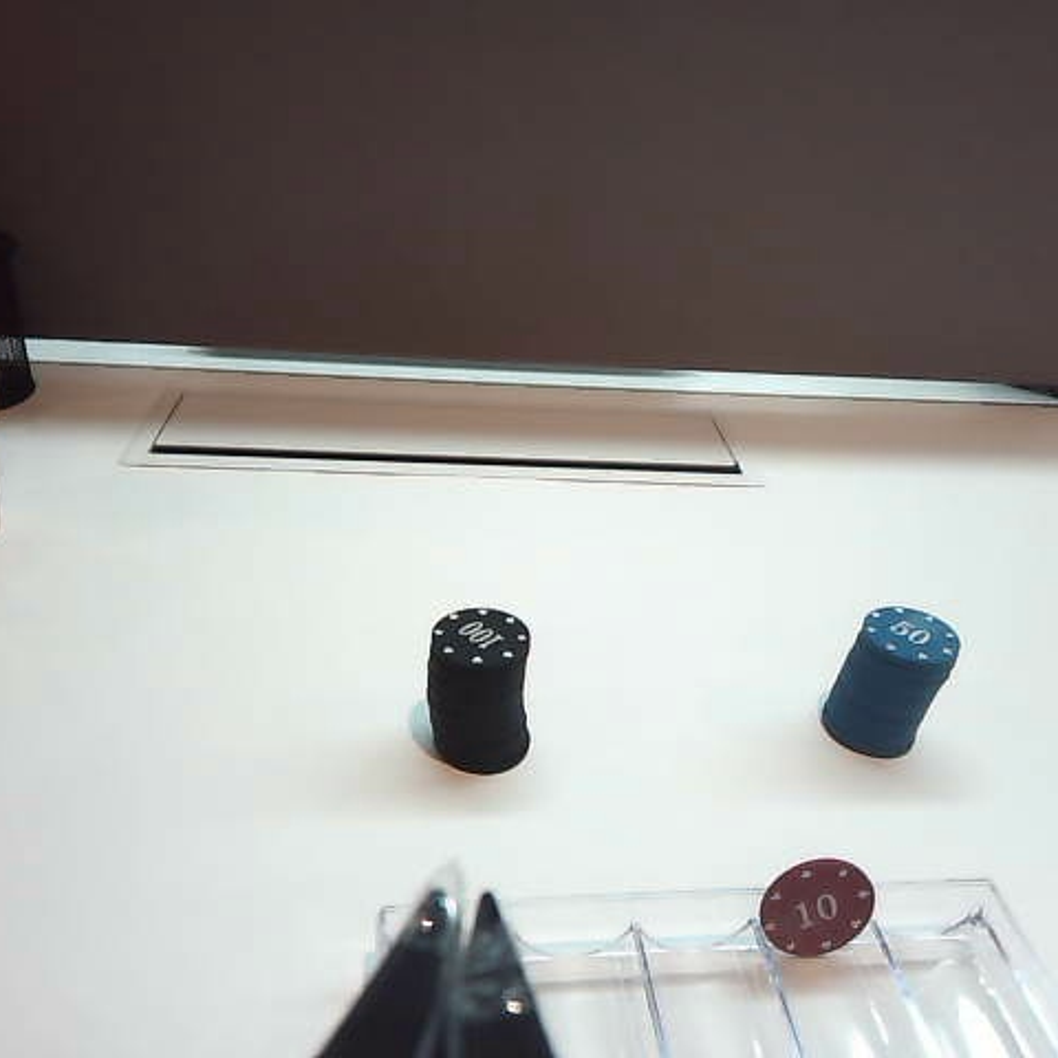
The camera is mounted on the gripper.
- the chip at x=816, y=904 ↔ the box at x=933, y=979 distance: 49 millimetres
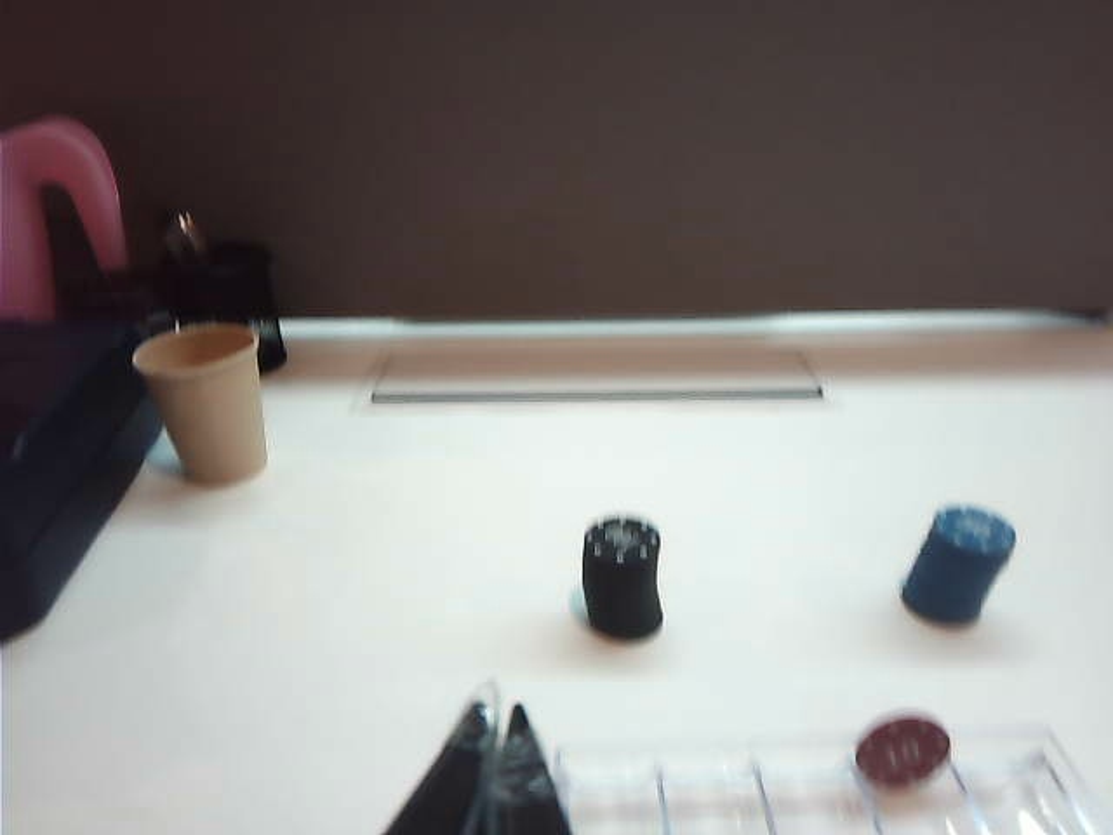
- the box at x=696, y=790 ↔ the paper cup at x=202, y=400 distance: 367 millimetres
